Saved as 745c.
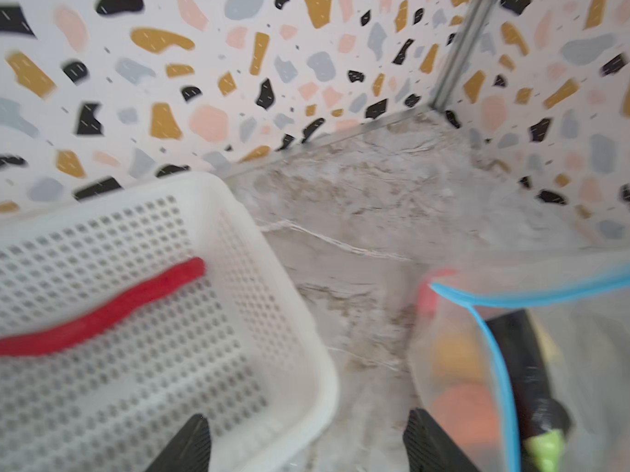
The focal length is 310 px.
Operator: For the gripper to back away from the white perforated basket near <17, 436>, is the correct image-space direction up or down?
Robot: Up.
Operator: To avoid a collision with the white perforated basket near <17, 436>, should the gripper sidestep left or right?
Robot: Right.
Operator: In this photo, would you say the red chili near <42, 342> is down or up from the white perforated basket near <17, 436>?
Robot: Up.
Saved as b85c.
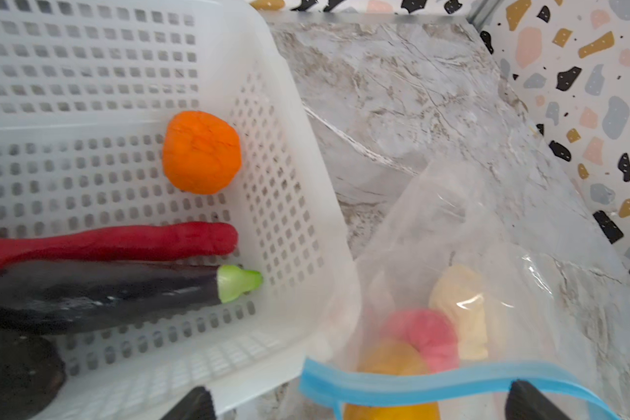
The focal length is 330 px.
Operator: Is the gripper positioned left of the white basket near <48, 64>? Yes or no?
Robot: No.
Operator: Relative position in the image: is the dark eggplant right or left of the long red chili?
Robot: Left.
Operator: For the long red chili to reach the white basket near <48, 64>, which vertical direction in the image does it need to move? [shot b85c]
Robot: Up.
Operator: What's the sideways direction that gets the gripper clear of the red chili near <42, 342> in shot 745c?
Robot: Right.
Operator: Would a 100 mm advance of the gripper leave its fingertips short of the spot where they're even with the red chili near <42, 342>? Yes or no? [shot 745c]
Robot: Yes.
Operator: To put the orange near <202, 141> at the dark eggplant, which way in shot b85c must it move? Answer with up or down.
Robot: Down.
